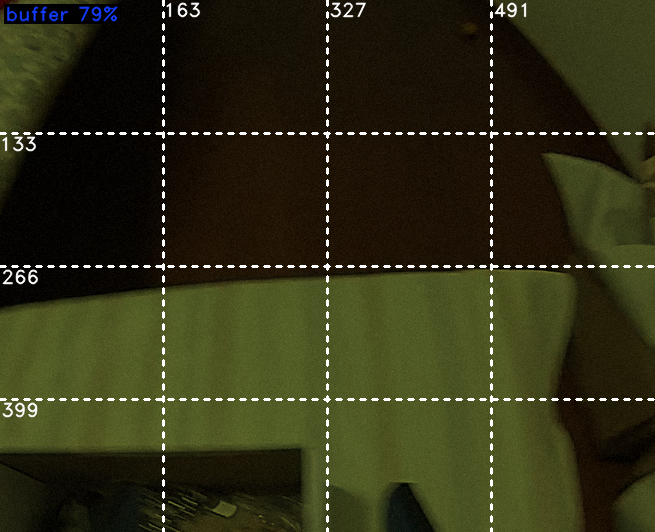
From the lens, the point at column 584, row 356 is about 2.1 feet away.
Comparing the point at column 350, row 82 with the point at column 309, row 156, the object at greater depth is the point at column 350, row 82.
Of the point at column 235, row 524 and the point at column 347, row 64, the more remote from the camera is the point at column 347, row 64.
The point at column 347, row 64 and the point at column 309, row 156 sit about 1.4 feet from each other.
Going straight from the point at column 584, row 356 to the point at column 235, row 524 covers 1.9 feet.
